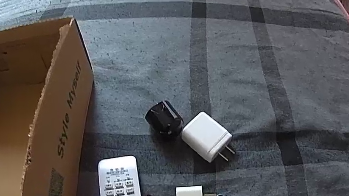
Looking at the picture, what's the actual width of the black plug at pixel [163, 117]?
4.8 centimeters.

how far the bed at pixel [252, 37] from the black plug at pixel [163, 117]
24.0 centimeters.

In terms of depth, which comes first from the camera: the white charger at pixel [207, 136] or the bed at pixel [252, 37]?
The white charger.

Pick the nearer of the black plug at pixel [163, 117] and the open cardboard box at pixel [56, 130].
The open cardboard box.

